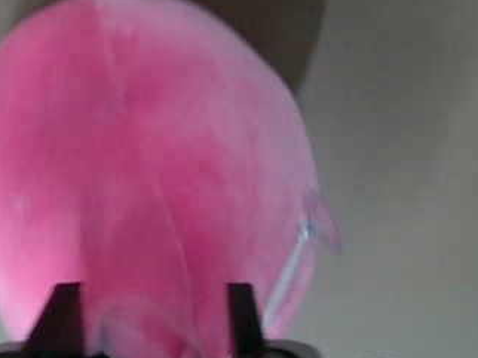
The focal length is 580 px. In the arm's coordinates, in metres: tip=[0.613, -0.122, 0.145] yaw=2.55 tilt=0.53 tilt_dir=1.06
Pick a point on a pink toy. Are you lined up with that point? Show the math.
Pink toy: at (135, 156)
Going straight down, the gripper lands at: (152, 312)
Gap right in the picture ≈ -0.003 m
Gap up in the picture ≈ 0.023 m
Picture right, in the arm's axes = (cos(yaw), sin(yaw)) = (cos(2.55), sin(2.55)) = (-0.830, 0.558)
Picture up, in the arm's axes = (-sin(yaw), cos(yaw)) = (-0.558, -0.830)
Move = gap right × picture right + gap up × picture up = -0.003 × (-0.830, 0.558) + 0.023 × (-0.558, -0.830) = (-0.010, -0.021) m
Goal = tip + move = (0.613, -0.122) + (-0.010, -0.021) = (0.603, -0.143) m
Length of the move = √((-0.010)² + (-0.021)²) = 0.023 m
Lined up (within 0.02 m)? 0.023 ≥ 0.02, so no
